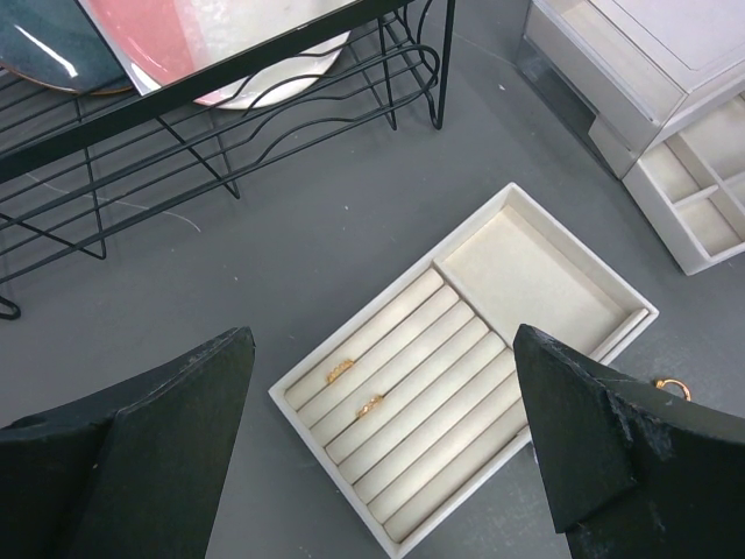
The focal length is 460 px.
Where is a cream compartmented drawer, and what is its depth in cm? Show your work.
Position in the image: (404, 404)
Edge pixels: (331, 477), (583, 246)
Apparent size = √((583 - 331)² + (477 - 246)²) = 342 px
True size ≈ 23.0 cm
Depth = focal length × true size / apparent size = 460 × 23.0 / 342 = 30.9 cm
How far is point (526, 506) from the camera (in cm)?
29.2
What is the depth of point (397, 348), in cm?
31.7
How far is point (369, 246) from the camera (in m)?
0.357
